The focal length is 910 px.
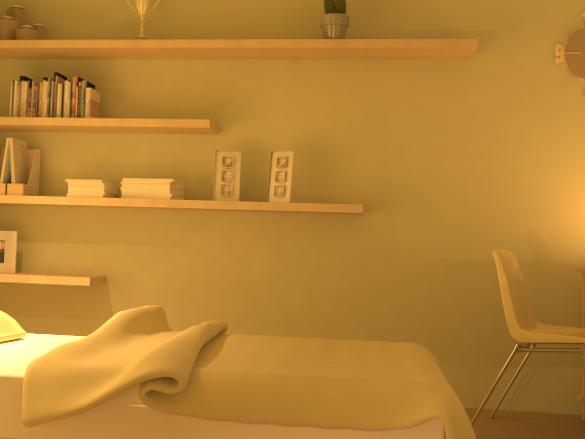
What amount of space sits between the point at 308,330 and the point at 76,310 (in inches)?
48.4

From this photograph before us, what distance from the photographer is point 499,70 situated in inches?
184

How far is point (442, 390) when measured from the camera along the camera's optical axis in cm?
248

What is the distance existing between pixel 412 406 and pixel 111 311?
265cm

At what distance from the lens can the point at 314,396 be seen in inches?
97.8

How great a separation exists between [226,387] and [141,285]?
2.36 metres

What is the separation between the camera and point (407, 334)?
4.68 metres

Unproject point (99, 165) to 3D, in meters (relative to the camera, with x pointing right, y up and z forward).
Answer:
(-1.03, 0.29, 4.81)

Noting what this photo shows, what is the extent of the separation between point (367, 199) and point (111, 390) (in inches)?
98.3

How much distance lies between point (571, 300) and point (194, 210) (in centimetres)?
192

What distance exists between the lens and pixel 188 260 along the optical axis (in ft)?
15.6

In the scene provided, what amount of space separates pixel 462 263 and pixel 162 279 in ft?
5.04

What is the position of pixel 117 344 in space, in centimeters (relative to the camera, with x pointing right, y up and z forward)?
(-58, -42, 303)

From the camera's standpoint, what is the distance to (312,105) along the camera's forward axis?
186 inches

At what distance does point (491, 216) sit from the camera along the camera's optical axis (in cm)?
466

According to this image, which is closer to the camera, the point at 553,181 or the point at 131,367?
the point at 131,367

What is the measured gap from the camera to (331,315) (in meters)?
4.71

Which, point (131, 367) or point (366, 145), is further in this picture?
point (366, 145)

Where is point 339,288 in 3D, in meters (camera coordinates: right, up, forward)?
(0.23, -0.35, 4.70)

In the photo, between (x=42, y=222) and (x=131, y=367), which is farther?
(x=42, y=222)

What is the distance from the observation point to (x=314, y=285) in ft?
15.5
